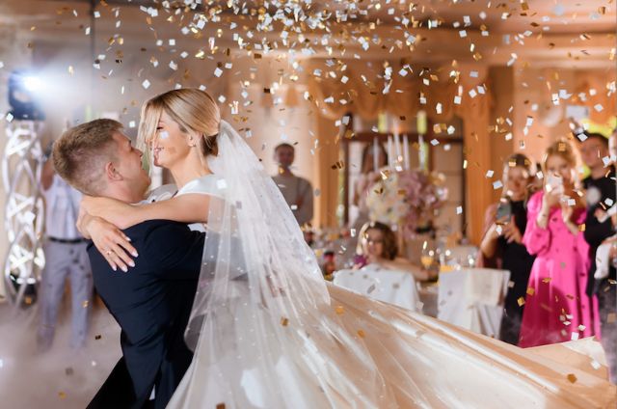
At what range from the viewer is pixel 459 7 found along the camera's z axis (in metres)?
7.02

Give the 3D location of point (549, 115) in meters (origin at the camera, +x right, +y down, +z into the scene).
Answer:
(2.56, -0.95, 8.97)

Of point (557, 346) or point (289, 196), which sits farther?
point (289, 196)

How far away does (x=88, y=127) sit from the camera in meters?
2.15

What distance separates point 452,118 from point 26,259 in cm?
463

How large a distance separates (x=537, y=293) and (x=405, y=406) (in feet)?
7.25

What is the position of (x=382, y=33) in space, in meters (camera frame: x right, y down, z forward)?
(0.68, -1.57, 7.74)

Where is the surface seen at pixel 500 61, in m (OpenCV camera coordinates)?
(2.01, -1.50, 8.83)

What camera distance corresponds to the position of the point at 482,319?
14.6 ft

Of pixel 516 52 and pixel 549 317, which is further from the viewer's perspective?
pixel 516 52

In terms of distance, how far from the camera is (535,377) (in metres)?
2.28

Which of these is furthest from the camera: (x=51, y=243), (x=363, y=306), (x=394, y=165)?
(x=394, y=165)

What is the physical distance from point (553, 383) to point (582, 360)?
0.26 m

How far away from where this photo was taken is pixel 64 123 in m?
7.38

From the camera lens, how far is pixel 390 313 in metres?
2.33

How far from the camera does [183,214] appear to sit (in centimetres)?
206

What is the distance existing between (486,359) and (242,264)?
2.43 feet

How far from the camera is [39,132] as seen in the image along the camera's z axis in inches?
294

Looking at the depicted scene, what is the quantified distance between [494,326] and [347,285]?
864mm

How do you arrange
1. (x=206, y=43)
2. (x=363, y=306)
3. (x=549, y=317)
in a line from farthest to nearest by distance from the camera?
(x=206, y=43) > (x=549, y=317) > (x=363, y=306)

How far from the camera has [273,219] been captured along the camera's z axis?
2.21 m

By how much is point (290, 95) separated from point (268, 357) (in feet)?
20.7
